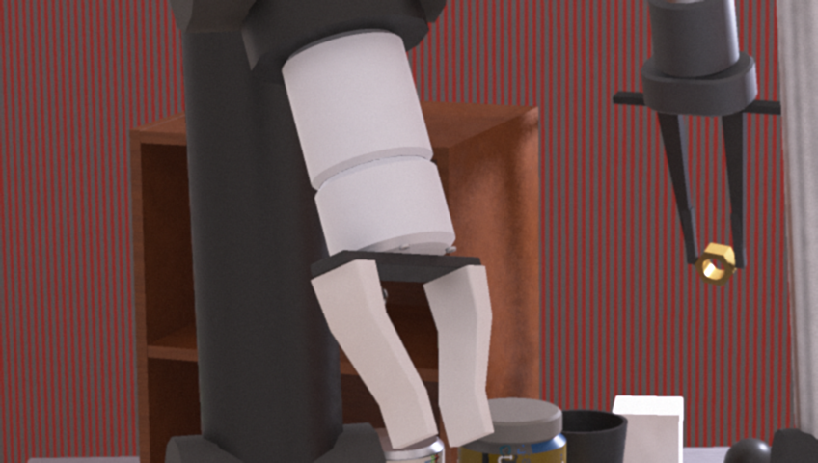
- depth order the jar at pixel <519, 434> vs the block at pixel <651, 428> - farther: The block.
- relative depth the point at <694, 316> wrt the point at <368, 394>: 2.6 m.
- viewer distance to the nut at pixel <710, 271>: 2.2 m.
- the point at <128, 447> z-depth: 5.1 m.
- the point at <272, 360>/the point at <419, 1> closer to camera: The point at <419, 1>.
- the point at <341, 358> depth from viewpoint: 2.0 m.
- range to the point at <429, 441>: 1.9 m.
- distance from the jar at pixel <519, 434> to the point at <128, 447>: 3.3 m.
